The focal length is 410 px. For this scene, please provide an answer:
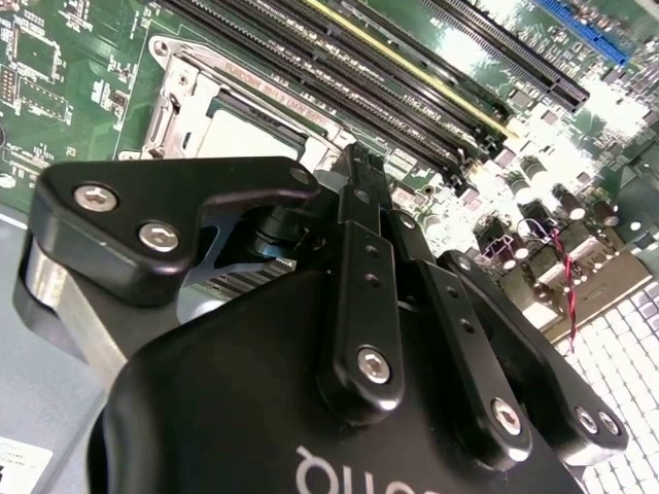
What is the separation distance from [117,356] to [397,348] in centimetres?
4.8

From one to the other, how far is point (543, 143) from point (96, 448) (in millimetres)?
185

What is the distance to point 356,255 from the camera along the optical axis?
0.094 metres

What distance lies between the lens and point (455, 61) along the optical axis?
0.155 m

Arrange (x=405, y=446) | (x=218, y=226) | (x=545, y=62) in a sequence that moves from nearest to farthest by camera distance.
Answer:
1. (x=405, y=446)
2. (x=218, y=226)
3. (x=545, y=62)

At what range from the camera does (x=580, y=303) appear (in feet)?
0.618

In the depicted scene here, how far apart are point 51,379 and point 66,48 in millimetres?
138

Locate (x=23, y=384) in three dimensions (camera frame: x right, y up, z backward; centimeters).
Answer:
(-12.5, -5.7, -16.6)

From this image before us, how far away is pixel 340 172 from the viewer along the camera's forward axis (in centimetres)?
15.7

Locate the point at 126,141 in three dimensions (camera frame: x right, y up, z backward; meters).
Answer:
(-0.093, 0.048, -0.187)

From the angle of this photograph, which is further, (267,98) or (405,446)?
(267,98)

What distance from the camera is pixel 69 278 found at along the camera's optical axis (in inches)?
2.86

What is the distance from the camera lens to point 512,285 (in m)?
0.208

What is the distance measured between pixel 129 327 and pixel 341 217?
0.201 ft

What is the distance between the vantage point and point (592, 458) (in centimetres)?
8.6

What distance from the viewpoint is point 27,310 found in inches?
3.28

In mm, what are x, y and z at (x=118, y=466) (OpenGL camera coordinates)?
(-27, -28, -52)

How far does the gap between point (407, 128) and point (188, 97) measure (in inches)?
3.56

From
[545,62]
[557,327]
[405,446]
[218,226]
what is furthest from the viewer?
[557,327]

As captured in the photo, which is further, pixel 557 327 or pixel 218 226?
pixel 557 327

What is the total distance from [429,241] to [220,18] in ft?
0.445

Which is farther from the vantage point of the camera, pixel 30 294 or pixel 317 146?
pixel 317 146

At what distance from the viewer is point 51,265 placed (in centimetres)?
7.3
